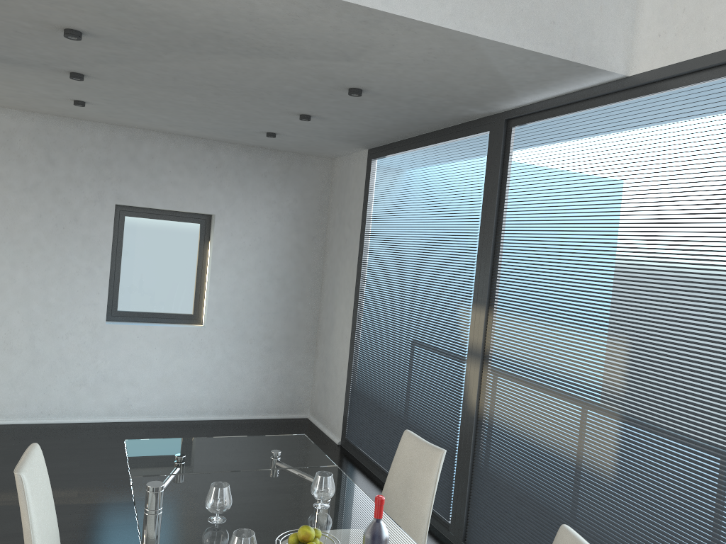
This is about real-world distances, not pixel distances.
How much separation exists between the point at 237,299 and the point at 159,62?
10.2ft

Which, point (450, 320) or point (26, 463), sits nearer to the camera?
point (26, 463)

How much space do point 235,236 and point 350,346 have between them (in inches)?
62.5

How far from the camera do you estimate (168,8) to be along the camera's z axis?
259cm

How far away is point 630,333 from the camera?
2.81 metres

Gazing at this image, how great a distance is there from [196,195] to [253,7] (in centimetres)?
367

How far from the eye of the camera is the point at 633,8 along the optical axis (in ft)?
9.52

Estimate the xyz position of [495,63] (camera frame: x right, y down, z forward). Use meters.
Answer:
(0.62, -0.97, 2.91)

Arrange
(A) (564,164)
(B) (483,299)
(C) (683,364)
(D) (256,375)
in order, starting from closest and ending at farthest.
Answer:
1. (C) (683,364)
2. (A) (564,164)
3. (B) (483,299)
4. (D) (256,375)

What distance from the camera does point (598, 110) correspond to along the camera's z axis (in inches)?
123

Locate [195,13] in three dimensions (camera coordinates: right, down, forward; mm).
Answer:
(-702, -1081, 2631)

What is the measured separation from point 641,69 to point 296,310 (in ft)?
14.1

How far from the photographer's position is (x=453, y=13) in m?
2.53

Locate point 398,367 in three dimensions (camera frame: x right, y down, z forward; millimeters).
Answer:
(270, 738, 4831)

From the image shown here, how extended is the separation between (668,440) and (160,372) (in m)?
4.62

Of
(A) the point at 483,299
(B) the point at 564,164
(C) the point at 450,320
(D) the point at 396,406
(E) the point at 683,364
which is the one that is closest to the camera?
(E) the point at 683,364

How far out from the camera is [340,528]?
2.35m

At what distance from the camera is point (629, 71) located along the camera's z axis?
2.92 metres

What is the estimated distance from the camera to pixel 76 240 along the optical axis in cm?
559

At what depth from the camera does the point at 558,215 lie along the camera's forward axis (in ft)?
10.9

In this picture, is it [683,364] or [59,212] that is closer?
[683,364]

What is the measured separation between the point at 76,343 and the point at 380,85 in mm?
3820

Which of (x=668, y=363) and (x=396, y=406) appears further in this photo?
(x=396, y=406)
